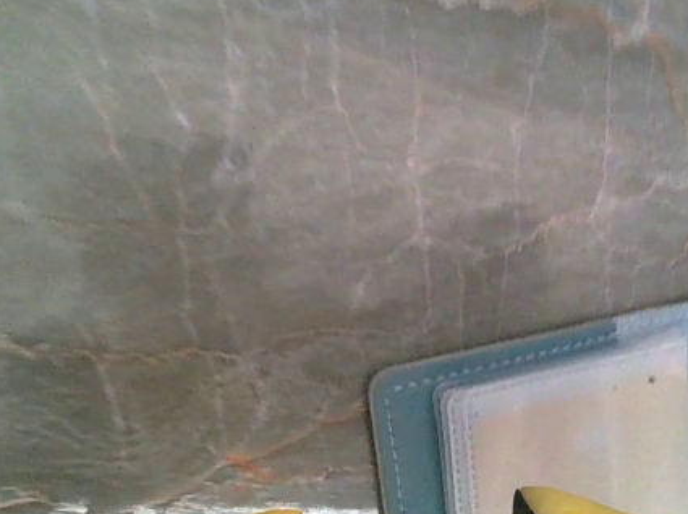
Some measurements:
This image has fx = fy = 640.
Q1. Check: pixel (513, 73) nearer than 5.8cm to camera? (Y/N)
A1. N.

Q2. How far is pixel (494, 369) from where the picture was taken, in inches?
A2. Approx. 5.3in.

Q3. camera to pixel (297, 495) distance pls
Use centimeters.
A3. Approx. 12.6cm.

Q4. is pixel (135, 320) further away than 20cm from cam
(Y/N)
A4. N.

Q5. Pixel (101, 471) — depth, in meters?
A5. Approx. 0.117m.

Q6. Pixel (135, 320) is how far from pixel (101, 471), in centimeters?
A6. Approx. 2.8cm.

